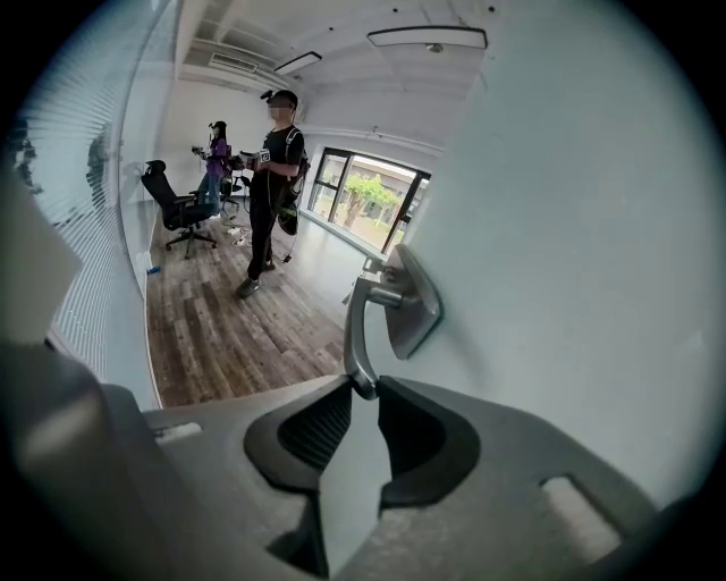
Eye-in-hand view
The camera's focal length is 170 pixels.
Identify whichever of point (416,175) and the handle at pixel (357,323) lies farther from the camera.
Point (416,175).
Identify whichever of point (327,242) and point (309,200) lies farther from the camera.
Point (309,200).
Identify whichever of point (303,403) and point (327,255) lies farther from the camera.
Point (327,255).
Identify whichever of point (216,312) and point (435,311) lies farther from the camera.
Point (216,312).
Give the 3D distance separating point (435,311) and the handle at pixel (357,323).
0.06 metres.
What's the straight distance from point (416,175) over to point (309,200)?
2.51 metres.
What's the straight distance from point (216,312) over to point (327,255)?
1.67 metres.
